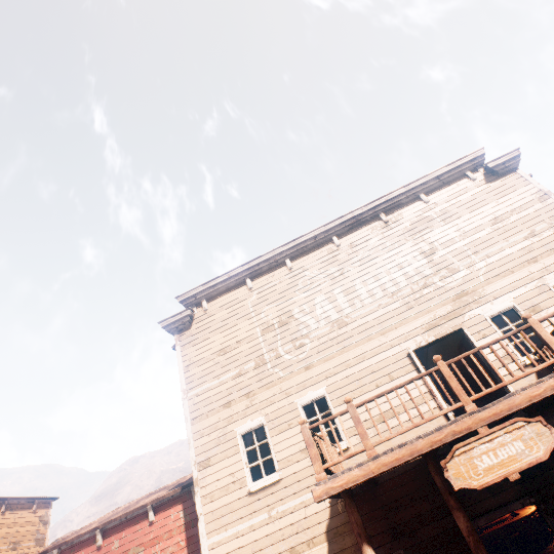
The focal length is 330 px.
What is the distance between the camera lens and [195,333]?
1236 centimetres

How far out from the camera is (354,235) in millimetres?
12303

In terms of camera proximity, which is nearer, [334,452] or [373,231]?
[334,452]

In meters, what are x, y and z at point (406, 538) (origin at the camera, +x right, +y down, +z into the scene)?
(2.95, 5.92, 7.31)

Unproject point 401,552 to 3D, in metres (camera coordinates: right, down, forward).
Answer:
(2.78, 6.13, 7.19)

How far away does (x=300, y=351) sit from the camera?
34.7ft

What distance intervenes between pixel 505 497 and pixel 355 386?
4.06 meters

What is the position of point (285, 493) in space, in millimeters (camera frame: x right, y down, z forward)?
(240, 5667, 8605)

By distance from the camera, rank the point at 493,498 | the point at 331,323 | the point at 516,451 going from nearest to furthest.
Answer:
the point at 516,451, the point at 493,498, the point at 331,323

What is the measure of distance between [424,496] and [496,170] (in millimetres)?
10806

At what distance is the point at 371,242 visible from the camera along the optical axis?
11.9 metres

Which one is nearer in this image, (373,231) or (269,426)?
(269,426)

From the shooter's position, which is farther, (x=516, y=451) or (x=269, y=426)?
(x=269, y=426)

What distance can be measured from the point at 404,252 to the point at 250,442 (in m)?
10.3

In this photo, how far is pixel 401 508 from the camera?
7.62 metres

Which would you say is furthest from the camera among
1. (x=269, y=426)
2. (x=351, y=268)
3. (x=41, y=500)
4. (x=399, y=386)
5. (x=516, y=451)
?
(x=41, y=500)

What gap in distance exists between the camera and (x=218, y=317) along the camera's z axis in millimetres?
12398

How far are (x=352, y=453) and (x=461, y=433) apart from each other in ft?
6.14

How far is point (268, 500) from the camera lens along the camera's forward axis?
8673mm

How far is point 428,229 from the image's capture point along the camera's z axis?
11.4m

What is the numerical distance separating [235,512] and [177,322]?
6486 mm

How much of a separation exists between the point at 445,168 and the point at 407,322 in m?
6.45

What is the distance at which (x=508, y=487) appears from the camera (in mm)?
7116
